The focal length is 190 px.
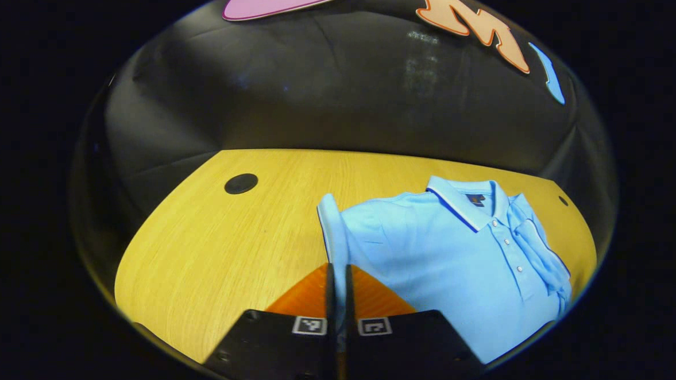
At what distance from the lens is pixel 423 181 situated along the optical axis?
255 mm

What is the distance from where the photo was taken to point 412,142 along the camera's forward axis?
318 mm

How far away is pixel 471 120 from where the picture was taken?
265mm

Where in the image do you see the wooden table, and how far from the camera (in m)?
(204,243), 0.146 m

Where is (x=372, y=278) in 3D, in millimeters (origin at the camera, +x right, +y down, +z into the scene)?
(24, 70, 114)

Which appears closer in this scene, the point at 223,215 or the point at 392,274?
the point at 392,274

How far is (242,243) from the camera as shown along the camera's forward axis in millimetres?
152

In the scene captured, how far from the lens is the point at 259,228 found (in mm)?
170

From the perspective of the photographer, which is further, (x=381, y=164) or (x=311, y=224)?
(x=381, y=164)

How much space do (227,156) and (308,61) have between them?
24.2 centimetres

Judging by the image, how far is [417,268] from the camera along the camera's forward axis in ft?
0.47

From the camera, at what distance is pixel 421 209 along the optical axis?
206mm

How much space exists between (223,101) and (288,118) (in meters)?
0.13

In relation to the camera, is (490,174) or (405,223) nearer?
(405,223)

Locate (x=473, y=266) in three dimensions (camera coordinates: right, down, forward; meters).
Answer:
(0.142, 0.090, 0.137)

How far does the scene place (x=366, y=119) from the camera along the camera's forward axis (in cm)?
28.8

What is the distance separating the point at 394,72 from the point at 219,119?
12.56 inches

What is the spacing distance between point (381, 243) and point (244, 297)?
13.5 centimetres

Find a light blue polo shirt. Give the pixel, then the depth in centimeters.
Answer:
(451, 254), 15.3 centimeters
